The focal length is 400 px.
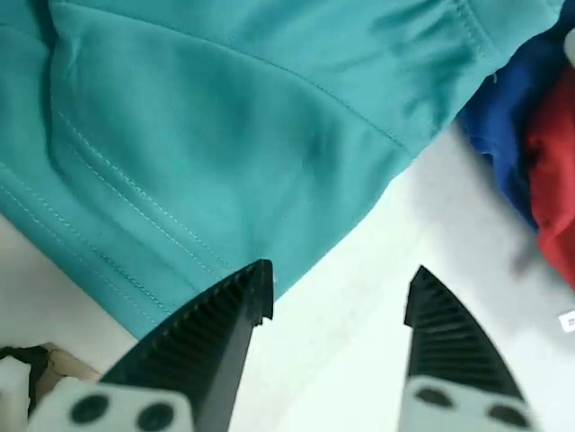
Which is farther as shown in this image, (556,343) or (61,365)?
(556,343)

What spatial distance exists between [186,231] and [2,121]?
75mm

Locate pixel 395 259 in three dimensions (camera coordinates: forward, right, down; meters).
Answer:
(0.193, 0.047, 0.021)

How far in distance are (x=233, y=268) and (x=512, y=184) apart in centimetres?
12.3

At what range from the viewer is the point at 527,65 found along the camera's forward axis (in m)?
0.17

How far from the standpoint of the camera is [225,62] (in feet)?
0.52

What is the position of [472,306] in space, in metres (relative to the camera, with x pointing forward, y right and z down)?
(0.209, 0.090, 0.046)

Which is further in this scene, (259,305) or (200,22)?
(200,22)

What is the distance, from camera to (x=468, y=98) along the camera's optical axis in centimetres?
17.4

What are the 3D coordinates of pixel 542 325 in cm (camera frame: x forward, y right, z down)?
(22.3, 13.4, 6.0)

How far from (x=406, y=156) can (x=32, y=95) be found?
0.490 feet

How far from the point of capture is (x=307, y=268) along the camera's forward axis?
183mm

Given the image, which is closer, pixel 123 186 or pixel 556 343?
pixel 123 186

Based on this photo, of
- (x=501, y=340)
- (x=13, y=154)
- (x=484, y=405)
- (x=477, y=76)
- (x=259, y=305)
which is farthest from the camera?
(x=501, y=340)

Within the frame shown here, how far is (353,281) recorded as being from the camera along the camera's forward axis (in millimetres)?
190

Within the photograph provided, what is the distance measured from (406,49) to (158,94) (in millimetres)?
104

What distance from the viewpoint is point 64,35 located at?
0.14 meters

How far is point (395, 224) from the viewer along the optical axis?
18.9 cm

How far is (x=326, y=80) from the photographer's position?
6.63 inches

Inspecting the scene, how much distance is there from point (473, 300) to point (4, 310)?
0.21 meters

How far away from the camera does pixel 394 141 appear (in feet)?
0.59

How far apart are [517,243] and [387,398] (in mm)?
103

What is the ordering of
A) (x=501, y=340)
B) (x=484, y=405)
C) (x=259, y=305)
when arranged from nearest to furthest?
(x=484, y=405), (x=259, y=305), (x=501, y=340)
